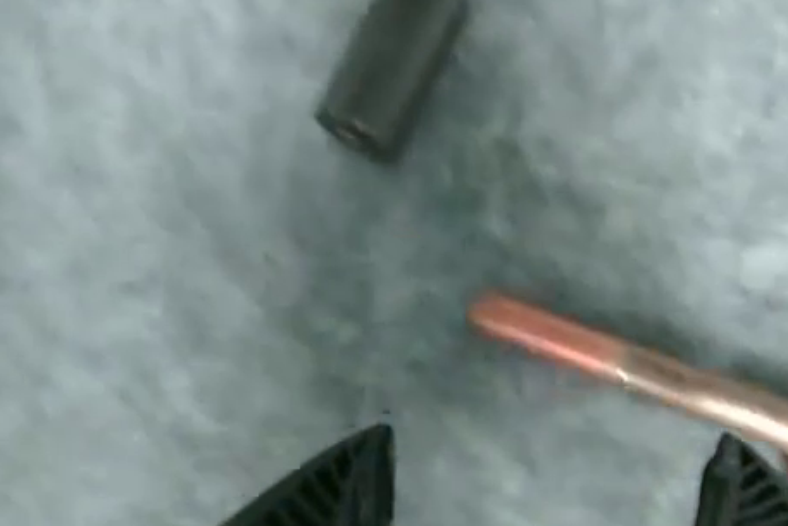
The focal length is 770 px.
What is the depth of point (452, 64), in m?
0.158
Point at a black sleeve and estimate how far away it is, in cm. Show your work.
Pixel: (390, 54)
Endpoints: (352, 34), (437, 79)
Size in the image = √((437 - 352)² + (79 - 34)²) = 96 px
Real size ≈ 1.8 cm
Distance = focal length · real size / size in the image = 770 · 1.8 / 96 = 14.4 cm
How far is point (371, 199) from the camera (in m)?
0.155
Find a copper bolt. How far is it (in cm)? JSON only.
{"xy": [662, 390], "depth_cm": 14.4}
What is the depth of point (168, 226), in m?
0.155
